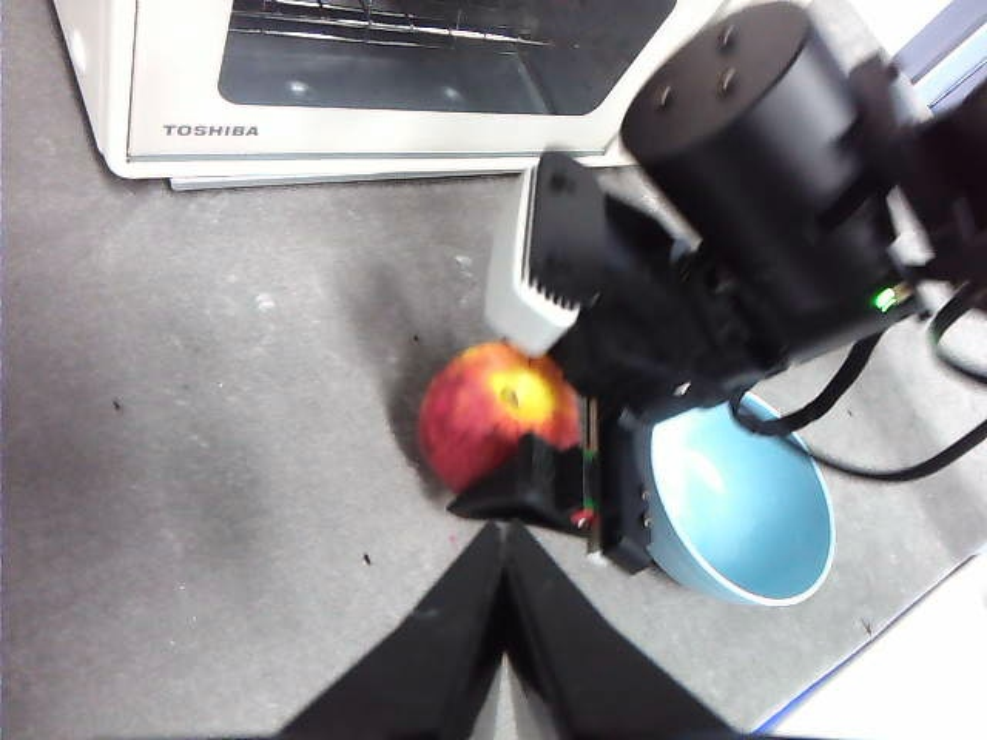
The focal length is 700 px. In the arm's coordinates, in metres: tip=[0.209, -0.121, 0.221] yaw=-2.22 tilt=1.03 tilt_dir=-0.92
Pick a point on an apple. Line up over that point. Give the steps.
Apple: at (498, 393)
Where the gripper would land: (295, 724)
Offset right in the picture ≈ 0.054 m
Offset up in the picture ≈ 0.124 m
Picture right, in the arm's axes = (cos(yaw), sin(yaw)) = (cos(-2.22), sin(-2.22)) = (-0.605, -0.797)
Picture up, in the arm's axes = (-sin(yaw), cos(yaw)) = (0.797, -0.605)
Move = offset right * picture right + offset up * picture up = 0.054 * (-0.605, -0.797) + 0.124 * (0.797, -0.605) = (0.066, -0.118) m
New position = tip + move = (0.209, -0.121) + (0.066, -0.118) = (0.275, -0.239) m
Distance to move = sqrt(0.066^2 + (-0.118)^2) = 0.135 m
Already lined up (within 0.02 m)? 0.135 >= 0.02, so no
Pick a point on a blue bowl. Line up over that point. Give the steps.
Blue bowl: at (742, 512)
Where the gripper would land: (295, 724)
Offset right in the picture ≈ 0.238 m
Offset up in the picture ≈ 0.125 m
Picture right, in the arm's axes = (cos(yaw), sin(yaw)) = (cos(-2.22), sin(-2.22)) = (-0.605, -0.797)
Picture up, in the arm's axes = (-sin(yaw), cos(yaw)) = (0.797, -0.605)
Move = offset right * picture right + offset up * picture up = 0.238 * (-0.605, -0.797) + 0.125 * (0.797, -0.605) = (-0.044, -0.265) m
New position = tip + move = (0.209, -0.121) + (-0.044, -0.265) = (0.165, -0.386) m
Distance to move = sqrt((-0.044)^2 + (-0.265)^2) = 0.269 m
Already lined up (within 0.02 m)? 0.269 >= 0.02, so no
